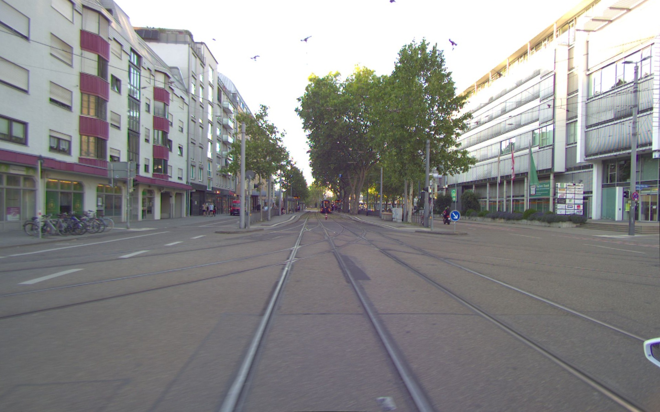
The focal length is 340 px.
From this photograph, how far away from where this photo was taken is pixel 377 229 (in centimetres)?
2279

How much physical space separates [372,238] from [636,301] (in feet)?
36.3

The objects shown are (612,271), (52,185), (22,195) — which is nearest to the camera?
(612,271)

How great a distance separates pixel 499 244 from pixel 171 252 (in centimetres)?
1342

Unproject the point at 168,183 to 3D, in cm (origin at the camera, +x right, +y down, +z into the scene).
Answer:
(-1676, -250, 3464)

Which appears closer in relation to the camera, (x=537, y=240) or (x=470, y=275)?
(x=470, y=275)

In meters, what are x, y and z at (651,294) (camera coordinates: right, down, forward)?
(6.04, 1.57, 6.40)

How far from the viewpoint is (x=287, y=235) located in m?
17.2

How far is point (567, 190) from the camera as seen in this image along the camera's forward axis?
33.2 meters

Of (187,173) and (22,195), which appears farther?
(187,173)

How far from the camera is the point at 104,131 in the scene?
24.4m

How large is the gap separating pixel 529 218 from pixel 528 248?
87.1 feet

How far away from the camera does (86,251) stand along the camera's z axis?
10458 mm

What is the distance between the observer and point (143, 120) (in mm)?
31833

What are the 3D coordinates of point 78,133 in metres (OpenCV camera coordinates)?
(-17.09, -4.88, 22.81)

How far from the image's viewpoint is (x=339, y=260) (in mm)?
9864

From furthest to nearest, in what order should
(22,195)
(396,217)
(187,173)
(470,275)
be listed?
(187,173), (396,217), (22,195), (470,275)

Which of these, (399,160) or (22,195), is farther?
(399,160)

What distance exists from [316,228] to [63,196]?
16696mm

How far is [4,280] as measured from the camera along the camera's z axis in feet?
21.4

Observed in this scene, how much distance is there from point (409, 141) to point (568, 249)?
1547cm

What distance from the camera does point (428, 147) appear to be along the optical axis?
91.9 feet

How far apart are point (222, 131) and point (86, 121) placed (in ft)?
127
